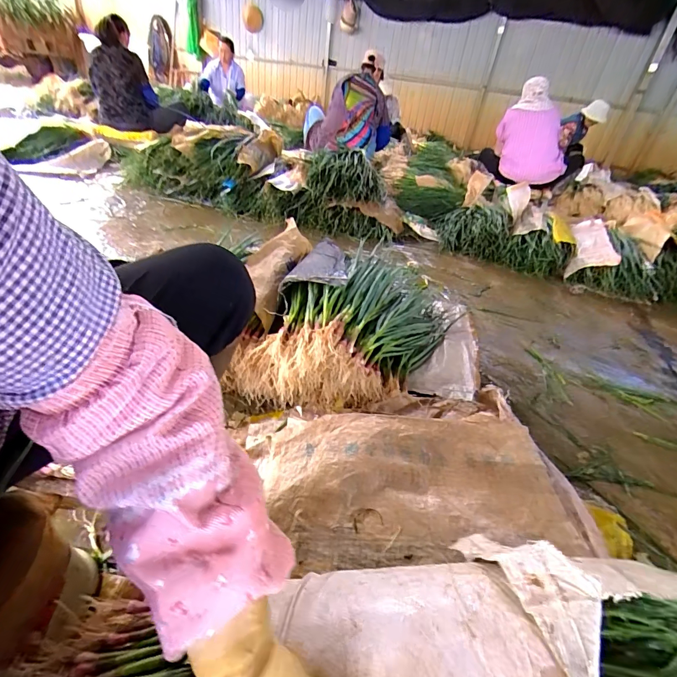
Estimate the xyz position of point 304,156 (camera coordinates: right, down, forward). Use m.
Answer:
(-0.176, -0.945, 1.965)

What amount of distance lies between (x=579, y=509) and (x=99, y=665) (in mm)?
757

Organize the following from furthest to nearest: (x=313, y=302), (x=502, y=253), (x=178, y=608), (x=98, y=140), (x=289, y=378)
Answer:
(x=98, y=140) > (x=502, y=253) > (x=313, y=302) > (x=289, y=378) > (x=178, y=608)

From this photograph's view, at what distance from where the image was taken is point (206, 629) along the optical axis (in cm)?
23.0

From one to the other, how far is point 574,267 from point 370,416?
4.975 ft

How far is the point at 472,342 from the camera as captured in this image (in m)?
1.21

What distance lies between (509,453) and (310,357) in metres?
0.45

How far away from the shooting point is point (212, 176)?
185.8 cm

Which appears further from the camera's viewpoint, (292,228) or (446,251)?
(446,251)

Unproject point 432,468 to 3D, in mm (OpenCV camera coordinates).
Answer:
(178, 248, 720)

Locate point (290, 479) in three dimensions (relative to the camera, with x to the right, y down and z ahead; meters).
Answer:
(-0.084, 0.246, 0.660)

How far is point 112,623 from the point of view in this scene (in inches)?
17.55

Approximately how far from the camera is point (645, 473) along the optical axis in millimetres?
836

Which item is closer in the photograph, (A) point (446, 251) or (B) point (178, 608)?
(B) point (178, 608)

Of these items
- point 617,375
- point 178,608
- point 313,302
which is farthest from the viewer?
point 617,375

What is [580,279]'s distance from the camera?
1.77m

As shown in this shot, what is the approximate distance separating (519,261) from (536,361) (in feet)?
2.78

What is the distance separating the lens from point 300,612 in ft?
1.21

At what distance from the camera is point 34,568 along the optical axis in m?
0.42

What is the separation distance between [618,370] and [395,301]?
75.4 centimetres

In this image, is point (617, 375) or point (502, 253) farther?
point (502, 253)

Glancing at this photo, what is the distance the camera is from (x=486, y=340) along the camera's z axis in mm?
1236

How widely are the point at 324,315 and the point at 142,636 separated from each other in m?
0.65
